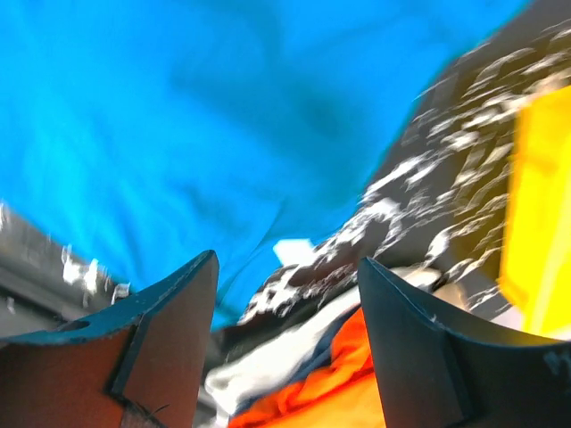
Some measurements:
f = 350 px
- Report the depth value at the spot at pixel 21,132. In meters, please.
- 0.185 meters
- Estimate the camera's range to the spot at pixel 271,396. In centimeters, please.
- 31.1 centimeters
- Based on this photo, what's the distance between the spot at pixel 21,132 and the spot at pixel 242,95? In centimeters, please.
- 12.0 centimeters
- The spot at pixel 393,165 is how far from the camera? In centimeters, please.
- 26.3 centimeters
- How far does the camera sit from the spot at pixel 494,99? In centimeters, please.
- 25.3 centimeters
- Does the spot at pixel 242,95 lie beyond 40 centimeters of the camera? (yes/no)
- no
